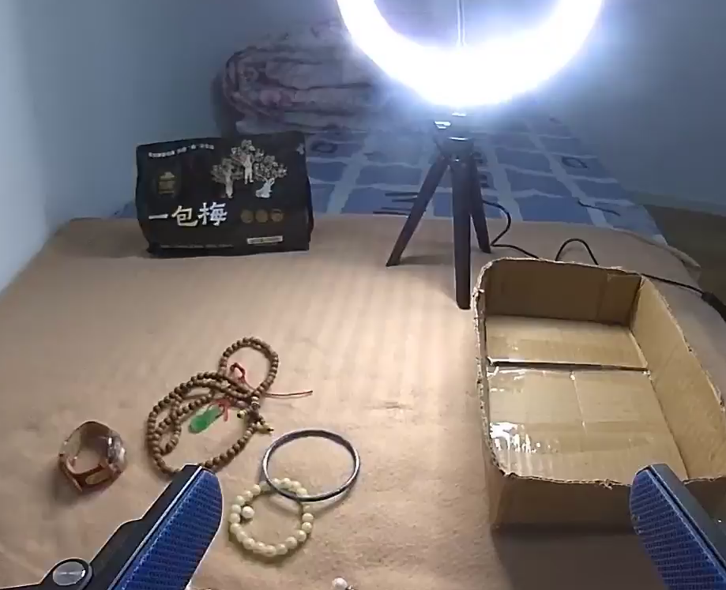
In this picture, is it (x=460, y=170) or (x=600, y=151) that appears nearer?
(x=460, y=170)

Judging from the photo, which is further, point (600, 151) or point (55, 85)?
point (600, 151)

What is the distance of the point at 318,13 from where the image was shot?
1.45m

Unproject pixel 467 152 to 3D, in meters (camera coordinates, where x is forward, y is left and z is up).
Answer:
(0.492, -0.107, 0.153)

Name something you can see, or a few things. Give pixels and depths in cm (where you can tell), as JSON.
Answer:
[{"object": "black printed bag", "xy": [225, 204], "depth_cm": 60.6}, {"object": "small pearl earring", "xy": [344, 586], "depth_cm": 25.0}, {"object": "black tripod", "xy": [460, 212], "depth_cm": 50.3}, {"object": "green pendant", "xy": [201, 423], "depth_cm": 37.4}, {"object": "dark metal bangle", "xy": [312, 464]}, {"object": "open cardboard box", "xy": [587, 387], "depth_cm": 37.9}]

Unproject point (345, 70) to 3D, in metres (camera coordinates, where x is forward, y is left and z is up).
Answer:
(1.160, 0.058, 0.576)

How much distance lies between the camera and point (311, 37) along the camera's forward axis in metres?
1.11

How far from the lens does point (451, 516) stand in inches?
11.51

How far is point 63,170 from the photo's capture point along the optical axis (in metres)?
0.72

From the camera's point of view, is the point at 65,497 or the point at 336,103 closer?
the point at 65,497

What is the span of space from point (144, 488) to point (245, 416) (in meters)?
0.10

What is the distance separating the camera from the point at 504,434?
33.9 centimetres

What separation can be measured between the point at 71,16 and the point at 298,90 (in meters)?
0.66

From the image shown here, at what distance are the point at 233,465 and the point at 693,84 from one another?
1.92 meters

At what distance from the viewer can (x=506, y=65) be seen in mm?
422

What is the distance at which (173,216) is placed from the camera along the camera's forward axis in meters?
0.61

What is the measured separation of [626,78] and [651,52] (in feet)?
0.48

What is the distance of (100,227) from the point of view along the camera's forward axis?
725 mm
